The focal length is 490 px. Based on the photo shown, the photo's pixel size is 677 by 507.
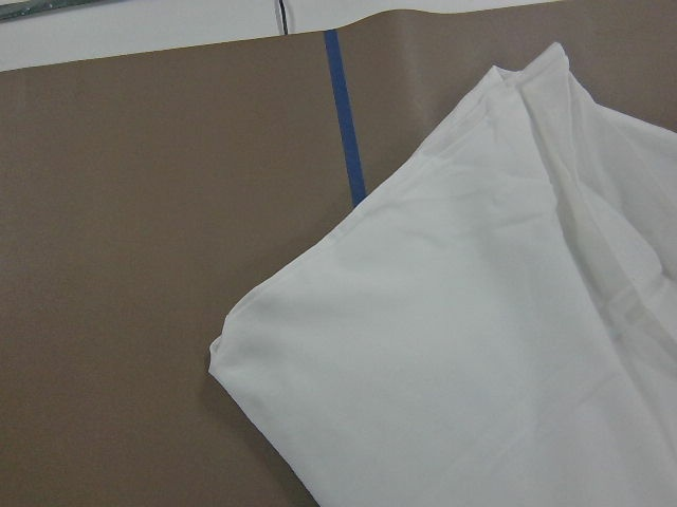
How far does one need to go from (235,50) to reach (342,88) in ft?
0.288

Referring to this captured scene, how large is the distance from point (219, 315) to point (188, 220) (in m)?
0.070

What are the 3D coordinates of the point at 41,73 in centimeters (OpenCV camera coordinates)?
(-22.3, -13.8, 36.8)

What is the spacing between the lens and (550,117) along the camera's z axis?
35.2 cm

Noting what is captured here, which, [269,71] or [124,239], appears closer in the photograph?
[124,239]

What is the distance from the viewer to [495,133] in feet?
1.150

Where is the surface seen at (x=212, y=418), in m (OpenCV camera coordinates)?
(-0.076, 0.097, 0.294)

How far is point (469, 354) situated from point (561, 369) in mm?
56

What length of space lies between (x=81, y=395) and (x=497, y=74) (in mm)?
352

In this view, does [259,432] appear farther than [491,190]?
No

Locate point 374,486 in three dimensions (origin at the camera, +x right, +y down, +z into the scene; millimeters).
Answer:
(21, 131, 280)

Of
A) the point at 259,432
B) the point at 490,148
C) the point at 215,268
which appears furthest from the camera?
the point at 490,148

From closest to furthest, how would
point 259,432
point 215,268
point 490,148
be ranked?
1. point 259,432
2. point 215,268
3. point 490,148

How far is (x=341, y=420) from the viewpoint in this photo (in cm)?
29.2

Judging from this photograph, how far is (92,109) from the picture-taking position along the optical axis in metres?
0.358

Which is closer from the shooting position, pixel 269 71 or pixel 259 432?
pixel 259 432

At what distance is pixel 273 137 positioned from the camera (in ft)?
1.148

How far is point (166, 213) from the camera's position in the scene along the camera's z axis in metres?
0.334

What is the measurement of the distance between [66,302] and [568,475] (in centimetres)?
32.4

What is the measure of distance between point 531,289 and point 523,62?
0.578 feet

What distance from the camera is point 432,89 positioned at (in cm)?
36.2

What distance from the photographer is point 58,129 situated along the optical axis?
13.92 inches

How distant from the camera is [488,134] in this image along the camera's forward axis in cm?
35.0
